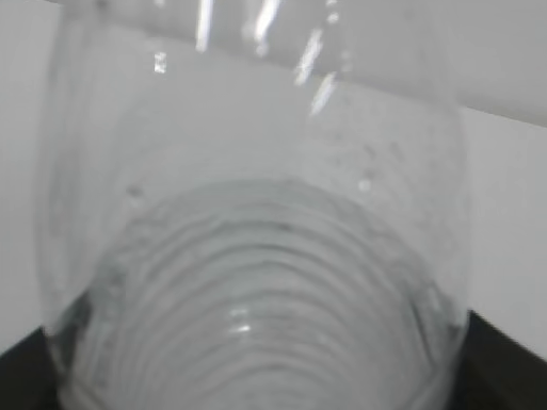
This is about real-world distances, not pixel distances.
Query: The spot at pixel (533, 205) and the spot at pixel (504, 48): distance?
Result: 13.4 centimetres.
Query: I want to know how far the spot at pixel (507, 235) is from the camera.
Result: 33.8 centimetres.
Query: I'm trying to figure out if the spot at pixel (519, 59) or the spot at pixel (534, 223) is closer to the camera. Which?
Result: The spot at pixel (534, 223).
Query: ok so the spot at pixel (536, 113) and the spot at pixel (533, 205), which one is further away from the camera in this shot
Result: The spot at pixel (536, 113).
